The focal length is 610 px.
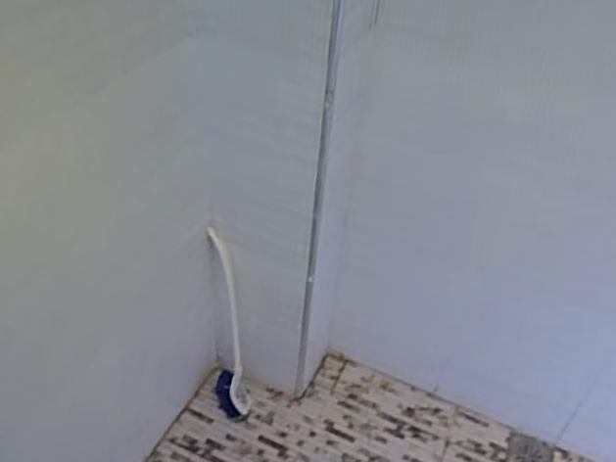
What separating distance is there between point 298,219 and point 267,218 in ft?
0.21

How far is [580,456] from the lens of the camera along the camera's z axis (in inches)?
55.07

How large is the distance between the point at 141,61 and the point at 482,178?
0.65m

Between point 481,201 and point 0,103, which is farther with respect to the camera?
point 481,201

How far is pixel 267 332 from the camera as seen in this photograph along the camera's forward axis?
4.474 feet

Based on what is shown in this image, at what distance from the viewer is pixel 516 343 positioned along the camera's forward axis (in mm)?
1386

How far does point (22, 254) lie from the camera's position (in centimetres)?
113.6

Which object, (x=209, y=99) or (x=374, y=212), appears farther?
(x=374, y=212)

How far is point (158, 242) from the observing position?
1.21 metres

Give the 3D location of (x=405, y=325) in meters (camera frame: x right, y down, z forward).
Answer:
(0.235, 0.226, 1.466)

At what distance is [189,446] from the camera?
1.35m

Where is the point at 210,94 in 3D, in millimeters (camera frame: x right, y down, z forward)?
(-161, -224, 1004)

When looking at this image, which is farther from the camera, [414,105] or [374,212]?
[374,212]

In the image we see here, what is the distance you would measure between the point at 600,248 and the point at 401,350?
1.752 ft

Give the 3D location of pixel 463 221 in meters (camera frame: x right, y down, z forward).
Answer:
(0.322, -0.019, 1.264)

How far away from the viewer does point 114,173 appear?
3.616 feet

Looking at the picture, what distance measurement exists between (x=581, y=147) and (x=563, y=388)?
612 mm

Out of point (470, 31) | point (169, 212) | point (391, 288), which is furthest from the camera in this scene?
point (391, 288)

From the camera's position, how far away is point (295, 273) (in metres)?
1.22

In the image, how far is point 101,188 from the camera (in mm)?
1113

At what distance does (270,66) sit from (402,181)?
1.265ft

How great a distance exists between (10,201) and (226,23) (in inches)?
19.91

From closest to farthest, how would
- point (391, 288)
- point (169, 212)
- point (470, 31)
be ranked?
point (470, 31) < point (169, 212) < point (391, 288)
